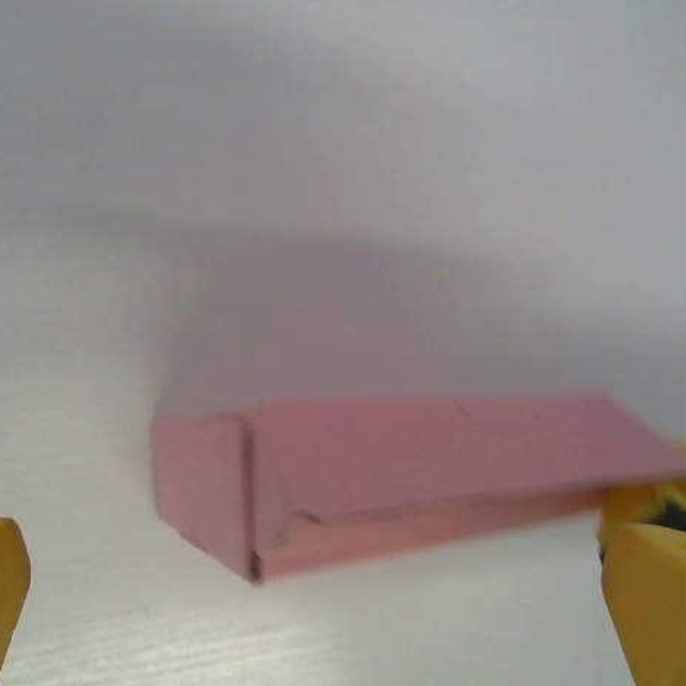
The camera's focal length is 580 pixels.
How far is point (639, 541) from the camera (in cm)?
8.5
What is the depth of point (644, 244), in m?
0.405
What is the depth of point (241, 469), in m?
0.152
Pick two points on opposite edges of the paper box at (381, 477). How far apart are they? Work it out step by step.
True size ≈ 18.9 cm
Endpoints: (157, 503), (675, 445)
Size in the image = √((675 − 157)² + (503 − 445)²) = 521 px
